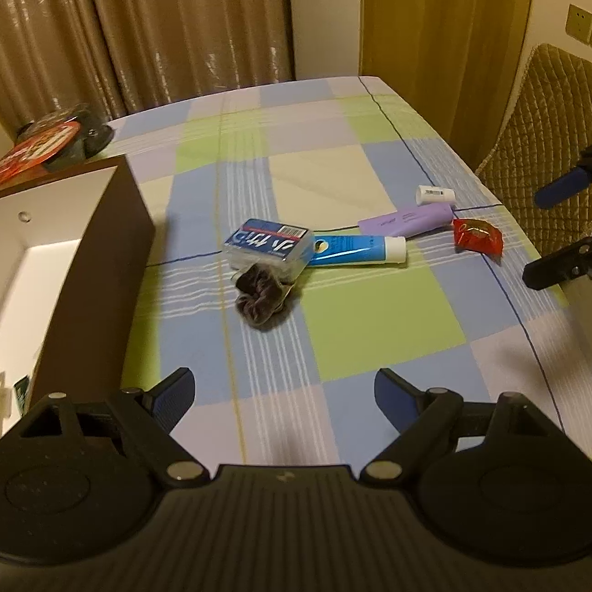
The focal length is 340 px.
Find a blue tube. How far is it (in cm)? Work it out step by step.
Location: (358, 249)
Opposite edges: (314, 250), (406, 250)
Size in pixels = 406 − 314 = 92 px
True size ≈ 9.7 cm
Distance = focal length × true size ÷ size in pixels = 340 × 9.7 ÷ 92 = 35.8 cm
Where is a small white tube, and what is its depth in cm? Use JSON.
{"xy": [436, 195], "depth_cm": 38.3}
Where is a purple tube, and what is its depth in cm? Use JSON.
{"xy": [406, 220], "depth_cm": 36.4}
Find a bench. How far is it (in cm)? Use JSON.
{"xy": [383, 328], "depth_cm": 31.1}
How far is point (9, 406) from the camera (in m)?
0.27
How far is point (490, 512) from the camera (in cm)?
4.1
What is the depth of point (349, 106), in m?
0.56
